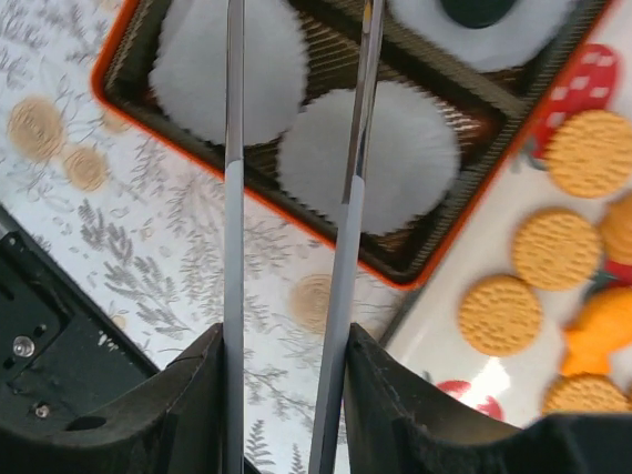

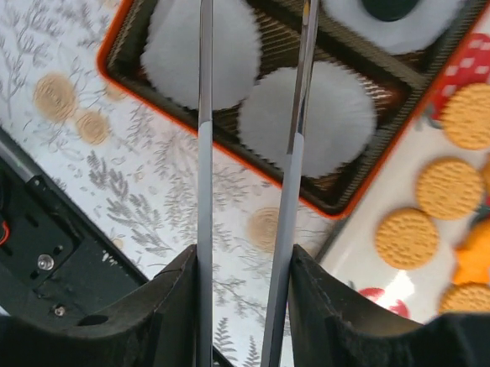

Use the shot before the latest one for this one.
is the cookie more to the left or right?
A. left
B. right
B
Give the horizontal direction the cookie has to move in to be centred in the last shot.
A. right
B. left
B
